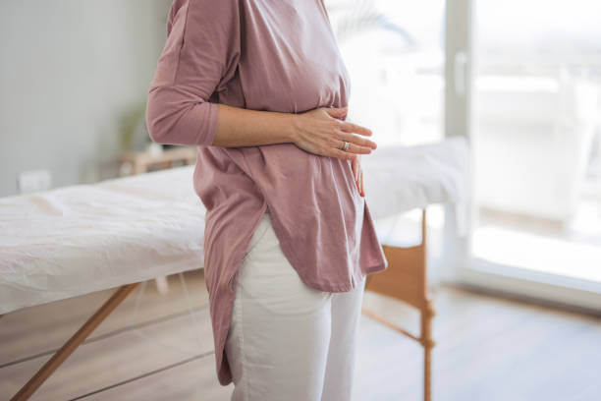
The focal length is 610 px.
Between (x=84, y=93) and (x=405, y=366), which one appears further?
(x=84, y=93)

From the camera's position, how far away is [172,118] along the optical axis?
2.84 feet

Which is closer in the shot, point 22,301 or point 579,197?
point 22,301

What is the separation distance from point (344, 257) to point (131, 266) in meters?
0.49

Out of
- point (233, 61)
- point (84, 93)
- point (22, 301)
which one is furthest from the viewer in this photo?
point (84, 93)

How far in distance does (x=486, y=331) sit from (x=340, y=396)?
4.05ft

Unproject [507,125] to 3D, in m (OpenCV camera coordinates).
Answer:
(0.87, -0.32, 2.57)

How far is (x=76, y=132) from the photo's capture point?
291cm

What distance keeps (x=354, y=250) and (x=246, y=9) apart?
421 mm

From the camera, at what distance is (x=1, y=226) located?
52.7 inches

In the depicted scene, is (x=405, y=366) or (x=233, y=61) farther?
(x=405, y=366)

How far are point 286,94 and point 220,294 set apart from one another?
0.32 metres

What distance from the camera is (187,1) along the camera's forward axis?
33.9 inches

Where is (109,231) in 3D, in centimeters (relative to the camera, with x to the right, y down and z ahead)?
(-39, 6, 125)

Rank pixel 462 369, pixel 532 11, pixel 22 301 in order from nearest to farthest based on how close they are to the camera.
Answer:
1. pixel 22 301
2. pixel 462 369
3. pixel 532 11

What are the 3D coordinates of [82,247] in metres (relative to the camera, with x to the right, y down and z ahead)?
(-0.42, 0.09, 1.18)

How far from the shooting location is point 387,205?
164 cm

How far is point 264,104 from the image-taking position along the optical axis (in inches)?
36.6

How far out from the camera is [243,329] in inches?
37.3

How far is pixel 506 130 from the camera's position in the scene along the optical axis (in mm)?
2572

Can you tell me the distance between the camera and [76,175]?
116 inches

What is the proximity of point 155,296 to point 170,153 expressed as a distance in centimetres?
72

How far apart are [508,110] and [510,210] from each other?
0.44 meters
